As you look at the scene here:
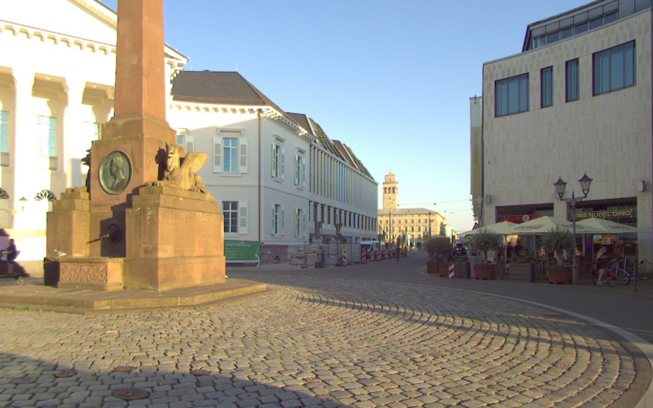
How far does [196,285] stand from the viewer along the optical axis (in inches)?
398

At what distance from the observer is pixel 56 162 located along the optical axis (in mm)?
31405

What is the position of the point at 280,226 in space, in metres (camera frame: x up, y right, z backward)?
(-2.03, -4.35, -42.51)

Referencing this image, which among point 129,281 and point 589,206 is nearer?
point 129,281

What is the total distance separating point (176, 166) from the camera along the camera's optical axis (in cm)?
1106

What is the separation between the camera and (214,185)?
38.1m

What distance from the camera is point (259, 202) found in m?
38.8

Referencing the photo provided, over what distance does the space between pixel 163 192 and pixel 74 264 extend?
103 inches

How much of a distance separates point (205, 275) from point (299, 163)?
36.9 meters

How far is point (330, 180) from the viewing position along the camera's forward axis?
5992 centimetres

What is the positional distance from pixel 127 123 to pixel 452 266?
61.3 feet

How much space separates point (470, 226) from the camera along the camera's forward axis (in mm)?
28616

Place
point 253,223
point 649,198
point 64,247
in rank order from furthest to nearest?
point 253,223 → point 649,198 → point 64,247

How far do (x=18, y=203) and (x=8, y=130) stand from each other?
6297 millimetres

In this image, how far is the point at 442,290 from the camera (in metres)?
14.2

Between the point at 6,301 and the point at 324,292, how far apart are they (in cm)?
736

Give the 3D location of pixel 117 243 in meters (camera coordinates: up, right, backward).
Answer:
(-0.92, -5.16, -10.76)

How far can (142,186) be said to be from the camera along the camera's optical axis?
33.9 ft

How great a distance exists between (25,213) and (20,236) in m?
4.94

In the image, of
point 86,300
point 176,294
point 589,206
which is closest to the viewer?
point 86,300

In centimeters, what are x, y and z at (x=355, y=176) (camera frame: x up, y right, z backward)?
(420, 447, -7356)

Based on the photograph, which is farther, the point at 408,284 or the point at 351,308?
the point at 408,284

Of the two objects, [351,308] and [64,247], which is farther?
[64,247]
